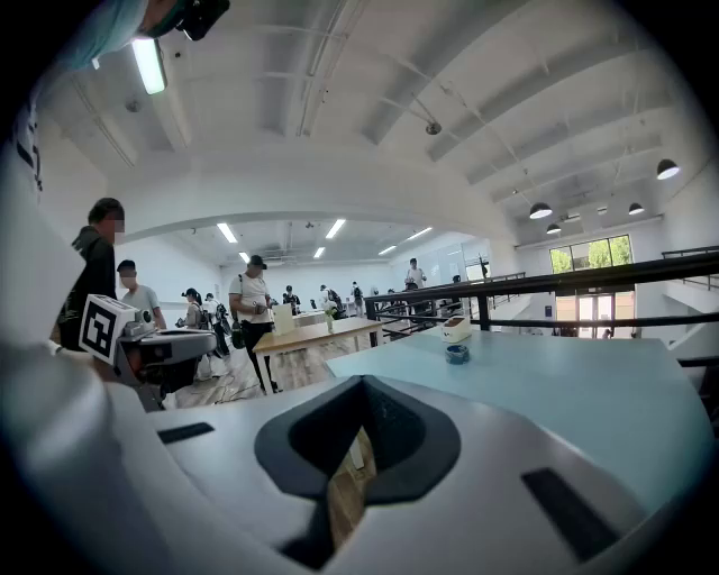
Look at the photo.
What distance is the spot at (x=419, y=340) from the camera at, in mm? Approx. 908 millimetres.
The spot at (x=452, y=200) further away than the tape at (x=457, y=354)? Yes.
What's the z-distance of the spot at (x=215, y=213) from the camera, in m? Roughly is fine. Approx. 1.49 metres.
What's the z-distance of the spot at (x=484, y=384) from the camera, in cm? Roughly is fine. Approx. 40 centimetres.
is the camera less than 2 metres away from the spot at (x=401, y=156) No.
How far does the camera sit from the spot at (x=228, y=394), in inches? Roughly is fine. Approx. 66 inches.
